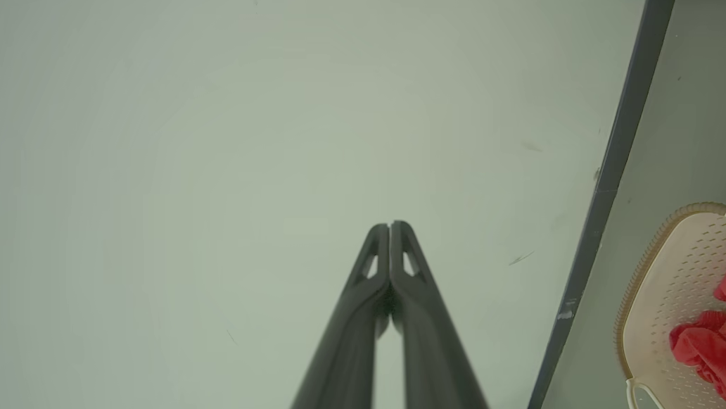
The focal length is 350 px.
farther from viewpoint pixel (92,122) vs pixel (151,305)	pixel (151,305)
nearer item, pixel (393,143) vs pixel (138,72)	pixel (138,72)
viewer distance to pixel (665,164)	49.0 cm
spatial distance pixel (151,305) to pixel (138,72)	38.8 cm
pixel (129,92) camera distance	46.1 cm
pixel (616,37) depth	51.3 cm
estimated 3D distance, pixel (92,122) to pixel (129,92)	6.9 cm
